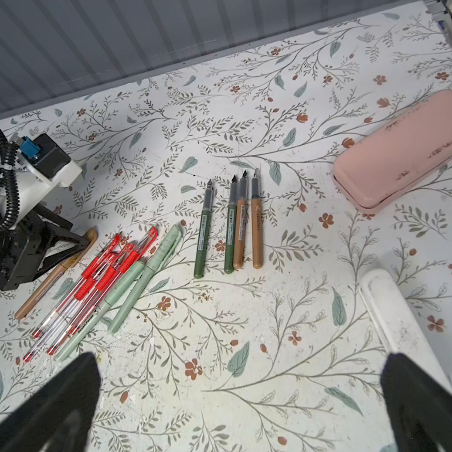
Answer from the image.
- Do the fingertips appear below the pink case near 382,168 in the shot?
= yes
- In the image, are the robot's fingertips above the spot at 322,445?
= yes
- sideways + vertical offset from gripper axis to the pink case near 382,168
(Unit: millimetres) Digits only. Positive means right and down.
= [+145, +21]
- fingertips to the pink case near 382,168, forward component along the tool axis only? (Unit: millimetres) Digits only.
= 238
